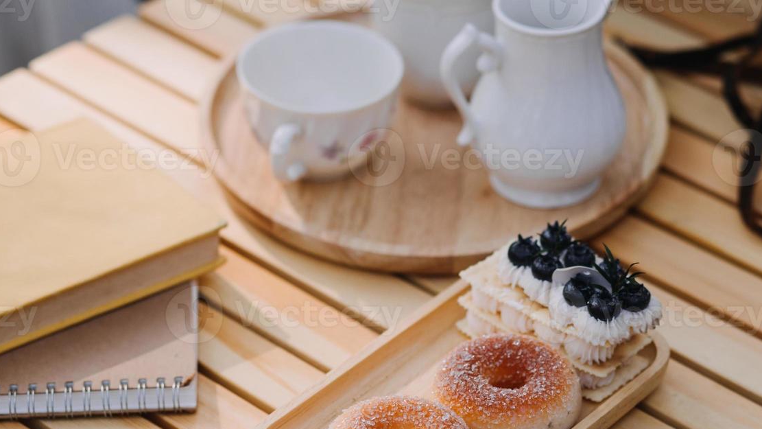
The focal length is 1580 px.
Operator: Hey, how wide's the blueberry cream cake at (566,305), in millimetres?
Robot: 52mm
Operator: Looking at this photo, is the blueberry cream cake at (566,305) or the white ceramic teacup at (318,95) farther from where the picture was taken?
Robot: The white ceramic teacup
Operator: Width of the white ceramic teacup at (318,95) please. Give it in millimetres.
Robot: 98mm
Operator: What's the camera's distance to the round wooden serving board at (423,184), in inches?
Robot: 37.2in
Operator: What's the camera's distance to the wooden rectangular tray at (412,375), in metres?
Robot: 0.832m
